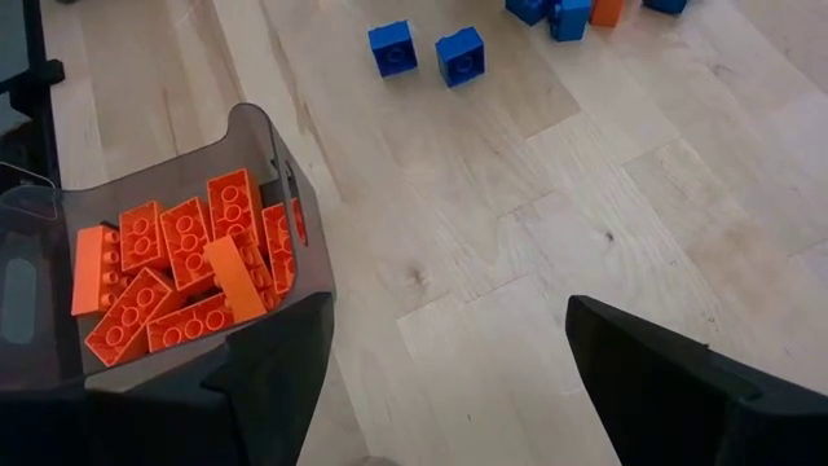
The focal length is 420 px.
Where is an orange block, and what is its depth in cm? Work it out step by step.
Position in the image: (150, 298)
Opposite edges: (103, 361), (167, 280)
Size in the image = √((167 − 103)² + (361 − 280)²) = 103 px
Real size ≈ 6.7 cm
Depth = focal length × real size ÷ size in the image = 420 × 6.7 ÷ 103 = 27.3 cm
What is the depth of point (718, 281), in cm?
25.7
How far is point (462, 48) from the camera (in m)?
0.305
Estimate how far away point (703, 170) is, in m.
0.280
